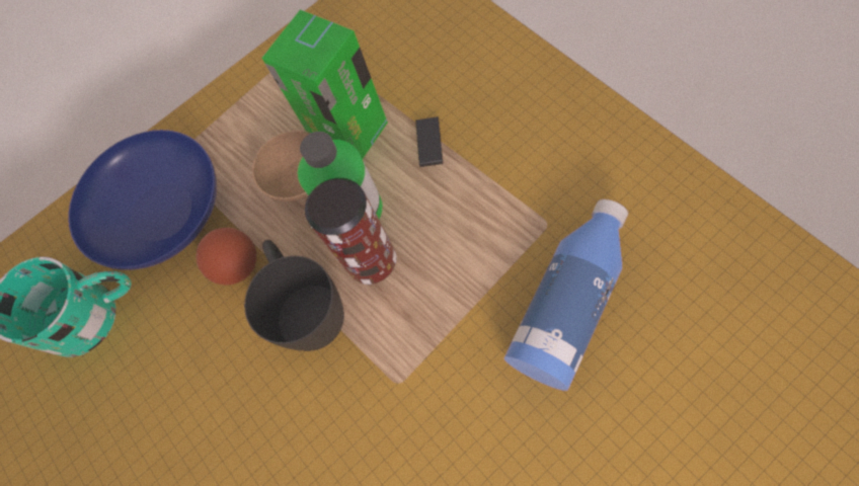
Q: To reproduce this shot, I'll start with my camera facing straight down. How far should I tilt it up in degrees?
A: 24°
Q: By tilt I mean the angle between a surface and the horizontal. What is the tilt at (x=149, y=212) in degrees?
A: 0°
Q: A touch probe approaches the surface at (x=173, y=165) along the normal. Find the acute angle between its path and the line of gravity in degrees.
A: 28°
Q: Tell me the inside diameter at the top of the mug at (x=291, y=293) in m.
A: 0.081 meters
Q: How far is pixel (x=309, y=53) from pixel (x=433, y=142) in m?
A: 0.169 meters
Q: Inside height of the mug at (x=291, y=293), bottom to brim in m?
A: 0.063 meters
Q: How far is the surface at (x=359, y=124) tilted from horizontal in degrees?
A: 90°
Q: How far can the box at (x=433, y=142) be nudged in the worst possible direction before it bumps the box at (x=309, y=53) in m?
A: 0.033 meters
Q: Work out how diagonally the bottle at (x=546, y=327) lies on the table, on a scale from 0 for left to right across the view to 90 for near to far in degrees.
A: 62°
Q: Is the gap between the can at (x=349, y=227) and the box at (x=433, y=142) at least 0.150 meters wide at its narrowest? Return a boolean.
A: false
